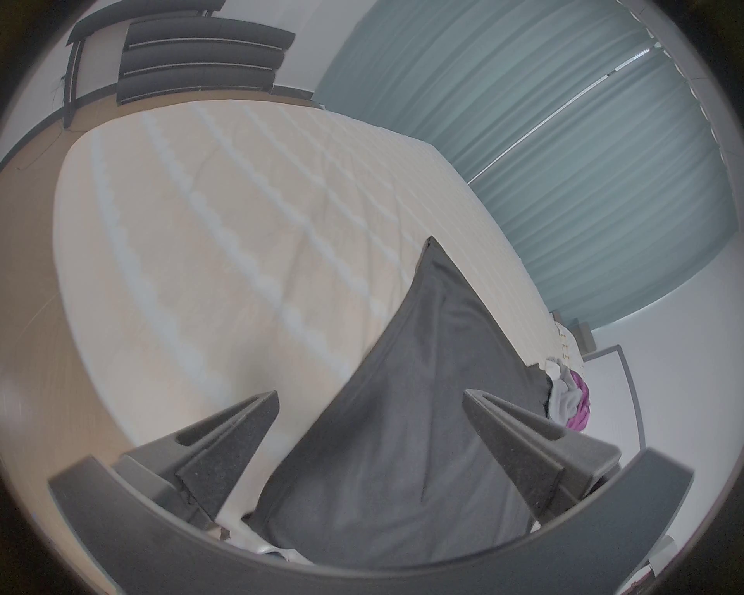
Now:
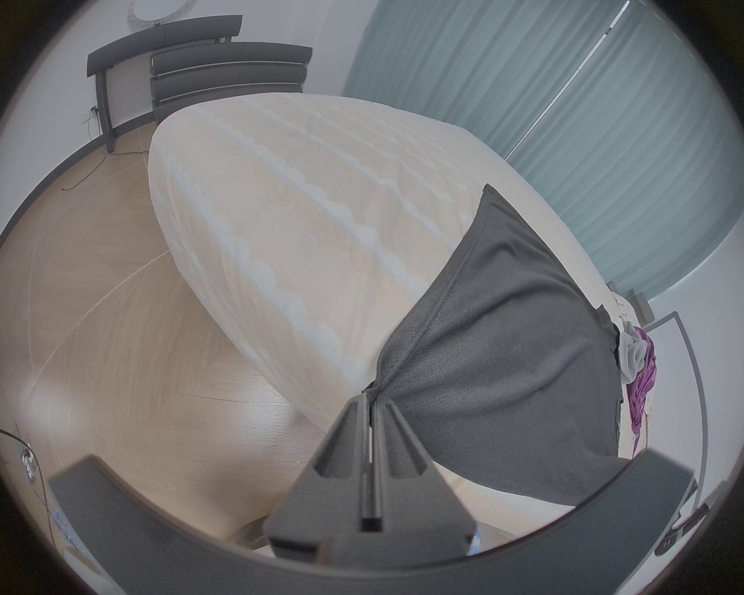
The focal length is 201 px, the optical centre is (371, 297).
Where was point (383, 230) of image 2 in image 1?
[241, 377]
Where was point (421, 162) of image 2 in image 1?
[345, 217]
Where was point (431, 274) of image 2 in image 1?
[298, 427]
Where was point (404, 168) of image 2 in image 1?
[311, 238]
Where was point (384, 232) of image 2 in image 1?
[243, 380]
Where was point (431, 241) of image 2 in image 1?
[309, 375]
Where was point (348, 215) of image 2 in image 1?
[200, 361]
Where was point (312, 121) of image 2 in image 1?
[212, 158]
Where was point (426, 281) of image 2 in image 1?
[289, 438]
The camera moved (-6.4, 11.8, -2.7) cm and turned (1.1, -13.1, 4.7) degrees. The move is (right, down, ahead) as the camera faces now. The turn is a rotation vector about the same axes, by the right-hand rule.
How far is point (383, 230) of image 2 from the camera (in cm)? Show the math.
Match in image 1: (241, 377)
Lens distortion: too large to triangulate
Estimated depth ≈ 16.0 cm
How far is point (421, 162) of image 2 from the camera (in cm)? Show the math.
Match in image 1: (345, 217)
Lens distortion: too large to triangulate
Estimated depth ≈ 27.9 cm
